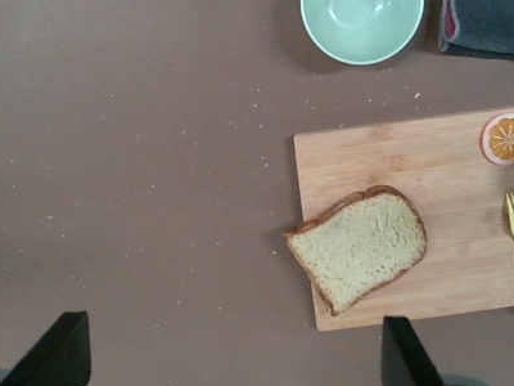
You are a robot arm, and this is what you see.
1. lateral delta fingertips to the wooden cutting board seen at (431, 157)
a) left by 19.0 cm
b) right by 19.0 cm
b
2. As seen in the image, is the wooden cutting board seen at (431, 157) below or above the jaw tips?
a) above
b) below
a
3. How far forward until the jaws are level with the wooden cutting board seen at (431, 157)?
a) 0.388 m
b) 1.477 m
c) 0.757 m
a
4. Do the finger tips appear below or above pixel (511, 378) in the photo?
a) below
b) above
b
